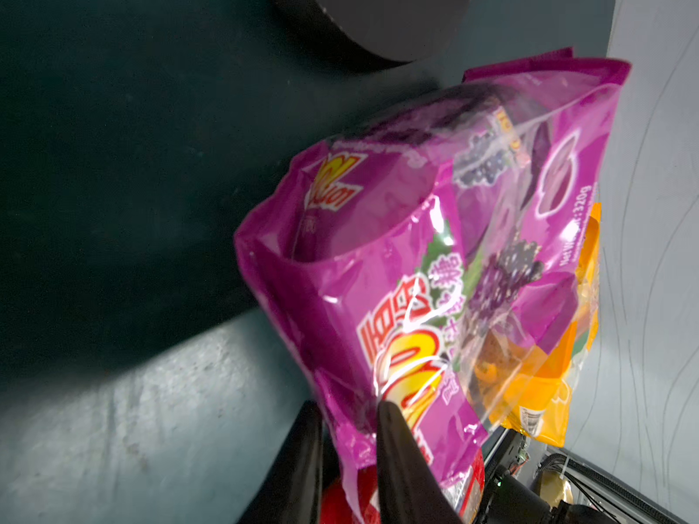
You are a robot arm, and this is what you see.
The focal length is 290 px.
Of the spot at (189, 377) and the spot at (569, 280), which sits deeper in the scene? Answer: the spot at (569, 280)
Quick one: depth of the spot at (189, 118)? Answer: 8.4 centimetres
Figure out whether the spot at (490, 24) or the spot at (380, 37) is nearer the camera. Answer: the spot at (380, 37)
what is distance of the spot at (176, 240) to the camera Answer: 9.0 centimetres
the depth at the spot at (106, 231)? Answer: 7.9 centimetres
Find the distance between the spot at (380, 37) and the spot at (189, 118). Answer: 6.7 centimetres
